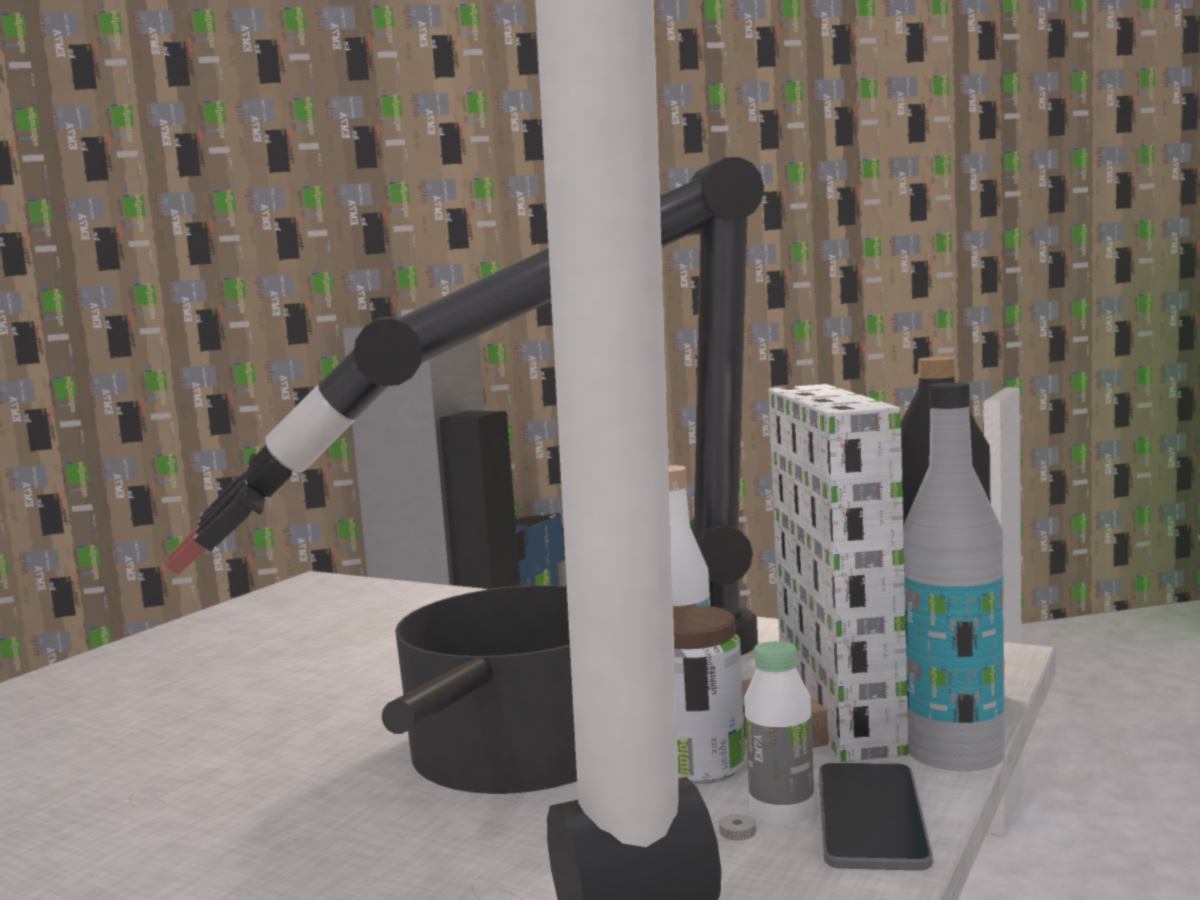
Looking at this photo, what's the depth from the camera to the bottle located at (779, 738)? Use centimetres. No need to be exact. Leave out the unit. 80
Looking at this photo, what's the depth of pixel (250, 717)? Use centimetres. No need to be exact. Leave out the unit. 108
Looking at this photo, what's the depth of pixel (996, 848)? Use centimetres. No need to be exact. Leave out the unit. 233
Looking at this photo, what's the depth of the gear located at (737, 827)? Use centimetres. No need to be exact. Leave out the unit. 79
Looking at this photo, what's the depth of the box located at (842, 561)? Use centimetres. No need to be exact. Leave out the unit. 88
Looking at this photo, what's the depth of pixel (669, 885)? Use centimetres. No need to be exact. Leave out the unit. 54
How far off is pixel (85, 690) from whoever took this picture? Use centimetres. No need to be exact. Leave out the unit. 119
